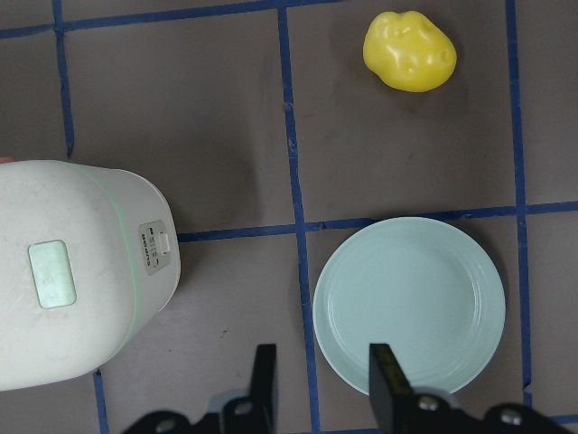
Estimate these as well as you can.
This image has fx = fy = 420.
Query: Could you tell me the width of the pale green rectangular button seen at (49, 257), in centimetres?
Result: 2.5 centimetres.
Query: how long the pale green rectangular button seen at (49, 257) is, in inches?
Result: 1.7 inches.
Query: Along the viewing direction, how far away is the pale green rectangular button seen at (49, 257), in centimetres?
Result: 28.0 centimetres.
